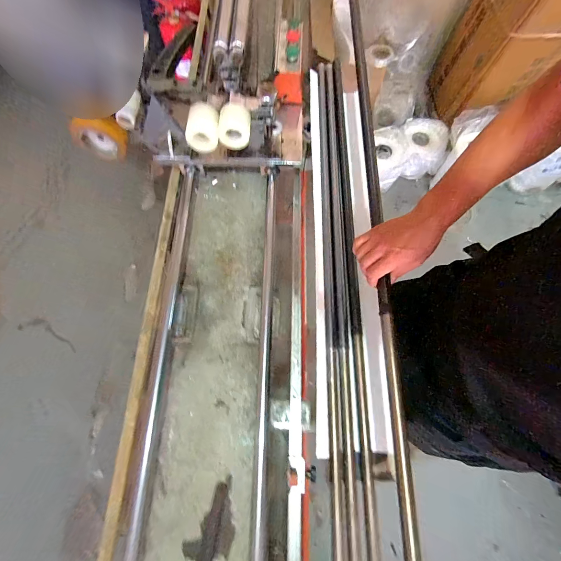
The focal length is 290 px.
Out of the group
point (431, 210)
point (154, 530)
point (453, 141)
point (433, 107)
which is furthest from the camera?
point (433, 107)

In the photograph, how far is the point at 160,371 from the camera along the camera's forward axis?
68.1 centimetres

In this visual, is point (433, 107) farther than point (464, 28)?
Yes

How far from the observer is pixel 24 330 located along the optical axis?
1.443m

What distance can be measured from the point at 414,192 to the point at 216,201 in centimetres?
144.1

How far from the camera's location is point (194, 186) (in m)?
0.855

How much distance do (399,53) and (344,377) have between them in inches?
79.24

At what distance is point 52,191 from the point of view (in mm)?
1689

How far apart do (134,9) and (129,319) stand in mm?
1723

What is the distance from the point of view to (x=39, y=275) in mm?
1540

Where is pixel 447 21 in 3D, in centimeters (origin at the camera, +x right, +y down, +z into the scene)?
(102.0, -158.3, 175.1)

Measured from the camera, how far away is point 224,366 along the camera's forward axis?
693 mm

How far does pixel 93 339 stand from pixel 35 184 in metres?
1.003

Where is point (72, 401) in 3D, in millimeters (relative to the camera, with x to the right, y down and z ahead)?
(-1079, 627, 1485)

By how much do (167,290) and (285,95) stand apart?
637 mm

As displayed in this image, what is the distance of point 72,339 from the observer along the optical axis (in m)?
1.534

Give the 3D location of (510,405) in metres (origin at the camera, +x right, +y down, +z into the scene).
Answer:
(0.355, 0.193, 0.441)

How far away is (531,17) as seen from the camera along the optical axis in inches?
48.41

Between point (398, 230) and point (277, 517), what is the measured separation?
1.151 metres

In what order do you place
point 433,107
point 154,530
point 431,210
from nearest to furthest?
point 431,210 → point 154,530 → point 433,107

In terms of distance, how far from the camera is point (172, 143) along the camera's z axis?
75.9cm

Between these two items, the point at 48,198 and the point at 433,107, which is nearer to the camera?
the point at 48,198

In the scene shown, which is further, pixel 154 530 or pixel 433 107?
pixel 433 107
